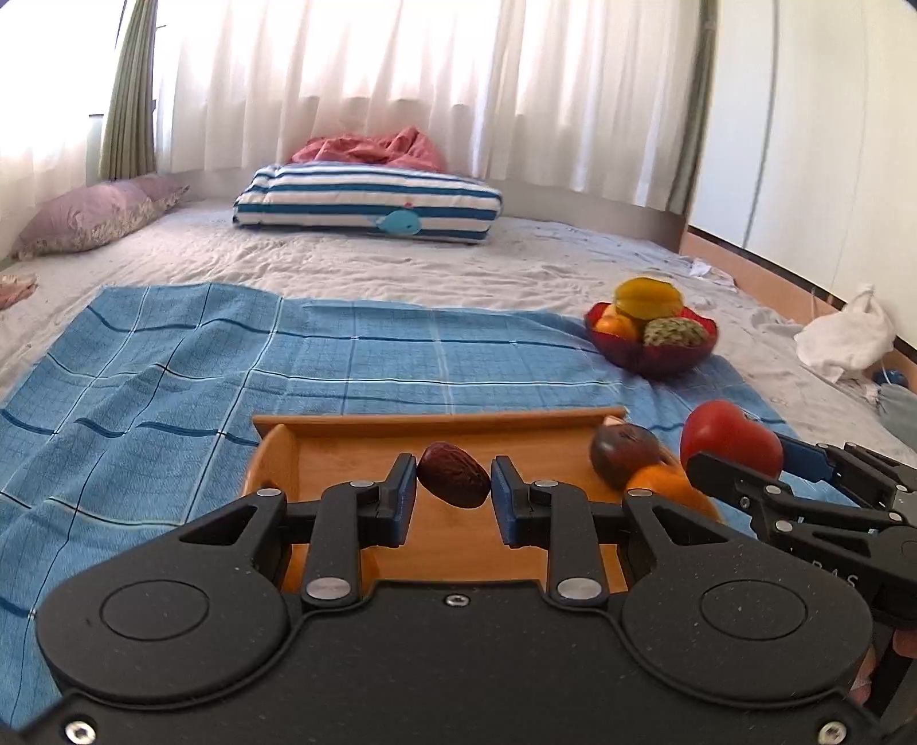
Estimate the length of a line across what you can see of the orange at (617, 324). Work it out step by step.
Actual size ≈ 6.3 cm
Edge pixels: (598, 319), (639, 331)
Size in pixels = √((639 - 598)² + (331 - 319)²) = 43 px
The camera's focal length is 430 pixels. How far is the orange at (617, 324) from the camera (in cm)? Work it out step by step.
Depth = focal length × actual size / size in pixels = 430 × 6.3 / 43 = 63.0 cm
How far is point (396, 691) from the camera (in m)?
0.040
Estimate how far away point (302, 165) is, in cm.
105.5
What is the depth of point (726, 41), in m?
1.052
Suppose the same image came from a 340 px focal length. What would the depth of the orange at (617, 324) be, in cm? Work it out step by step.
Depth = focal length × actual size / size in pixels = 340 × 6.3 / 43 = 49.8 cm
